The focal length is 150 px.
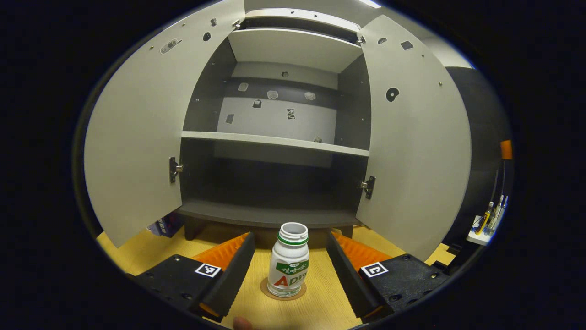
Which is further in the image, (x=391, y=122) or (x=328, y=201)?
(x=328, y=201)

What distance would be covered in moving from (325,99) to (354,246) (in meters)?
0.652

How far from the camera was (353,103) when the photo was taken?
1.482ft

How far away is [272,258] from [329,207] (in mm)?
292

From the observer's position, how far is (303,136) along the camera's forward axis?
1.968ft

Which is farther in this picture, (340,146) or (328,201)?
(328,201)

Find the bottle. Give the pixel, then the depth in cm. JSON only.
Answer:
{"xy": [289, 259], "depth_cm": 15.2}

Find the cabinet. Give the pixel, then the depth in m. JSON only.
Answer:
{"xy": [274, 216], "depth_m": 0.343}

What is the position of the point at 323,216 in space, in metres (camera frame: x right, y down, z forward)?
(0.080, 0.145, 0.359)

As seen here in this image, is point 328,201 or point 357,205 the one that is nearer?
point 357,205

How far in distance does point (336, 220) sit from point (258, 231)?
0.871 feet

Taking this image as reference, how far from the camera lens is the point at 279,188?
1.864 feet

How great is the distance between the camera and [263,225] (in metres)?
0.310

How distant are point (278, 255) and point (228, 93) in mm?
648

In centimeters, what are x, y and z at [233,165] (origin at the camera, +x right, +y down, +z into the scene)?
(-23.0, -0.7, 53.5)

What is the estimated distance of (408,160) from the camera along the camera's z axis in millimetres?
211

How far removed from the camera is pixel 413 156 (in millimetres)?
198

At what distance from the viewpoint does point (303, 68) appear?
555 mm

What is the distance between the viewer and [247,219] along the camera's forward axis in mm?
307
